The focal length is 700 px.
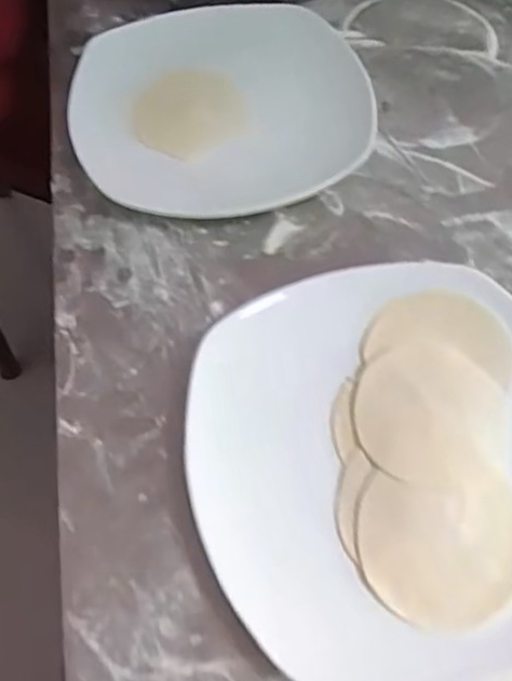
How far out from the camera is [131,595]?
30.1cm

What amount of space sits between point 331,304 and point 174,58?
0.234 metres

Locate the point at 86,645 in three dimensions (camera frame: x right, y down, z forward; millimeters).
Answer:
(-66, 118, 290)

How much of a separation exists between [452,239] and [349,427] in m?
0.135

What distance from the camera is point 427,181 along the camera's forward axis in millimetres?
404

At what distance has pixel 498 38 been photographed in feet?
1.545

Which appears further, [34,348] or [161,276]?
[34,348]

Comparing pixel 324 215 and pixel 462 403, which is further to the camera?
pixel 324 215

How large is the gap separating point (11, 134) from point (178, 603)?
1.474ft

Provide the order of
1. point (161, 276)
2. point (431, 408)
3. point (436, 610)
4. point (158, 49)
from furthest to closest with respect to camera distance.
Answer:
point (158, 49) > point (161, 276) > point (431, 408) > point (436, 610)

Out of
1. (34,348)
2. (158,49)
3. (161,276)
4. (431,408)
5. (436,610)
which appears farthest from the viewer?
(34,348)

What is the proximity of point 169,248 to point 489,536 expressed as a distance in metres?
0.214

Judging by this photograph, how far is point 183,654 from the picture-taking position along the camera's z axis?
29.0 centimetres

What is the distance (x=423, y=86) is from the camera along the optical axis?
449 mm

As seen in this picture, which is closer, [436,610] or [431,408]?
[436,610]

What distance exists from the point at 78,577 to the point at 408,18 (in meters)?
0.418

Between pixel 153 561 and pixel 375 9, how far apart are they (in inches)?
15.98

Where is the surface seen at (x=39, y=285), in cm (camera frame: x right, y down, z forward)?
(-35.5, -9.5, 114.4)

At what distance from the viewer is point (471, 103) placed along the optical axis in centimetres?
43.7

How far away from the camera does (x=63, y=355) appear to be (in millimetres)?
356

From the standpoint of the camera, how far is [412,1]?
491mm

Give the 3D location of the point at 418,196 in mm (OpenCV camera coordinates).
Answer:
(95, -85, 399)

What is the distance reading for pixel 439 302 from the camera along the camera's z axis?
342mm
